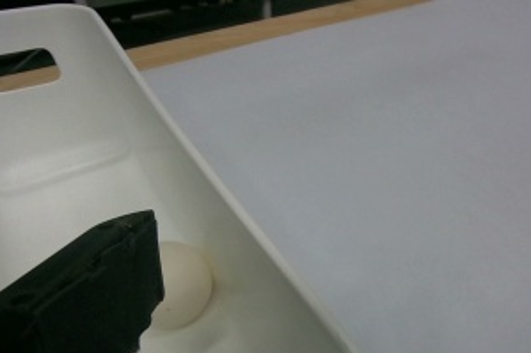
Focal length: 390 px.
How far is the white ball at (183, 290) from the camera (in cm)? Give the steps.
Actual size ≈ 3.9 cm
Edge pixels: (180, 328), (188, 246)
Size in the image = √((188 - 180)² + (328 - 246)²) = 82 px
Distance from the camera = focal length · actual size / size in the image = 390 · 3.9 / 82 = 18.5 cm
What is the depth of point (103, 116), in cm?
26.6
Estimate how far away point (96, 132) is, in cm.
27.1
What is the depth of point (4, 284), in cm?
20.1
